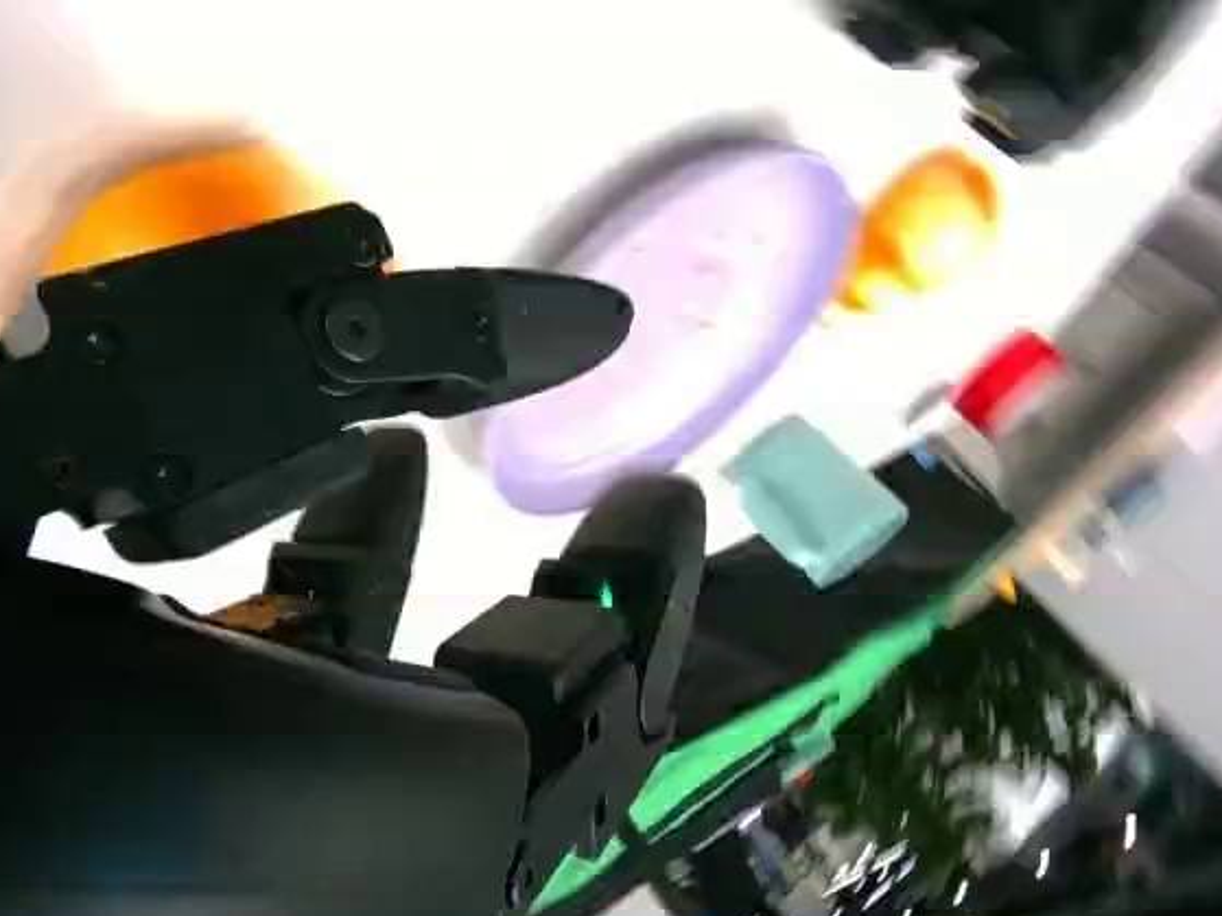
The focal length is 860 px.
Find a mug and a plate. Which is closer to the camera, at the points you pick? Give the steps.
Mug: at (805, 503), depth ≈ 56.3 cm
Plate: at (696, 307), depth ≈ 40.4 cm
Depths: 40.4 < 56.3
Answer: plate
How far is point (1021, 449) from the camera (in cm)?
236.7
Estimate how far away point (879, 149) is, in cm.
39.6
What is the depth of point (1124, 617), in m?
2.416
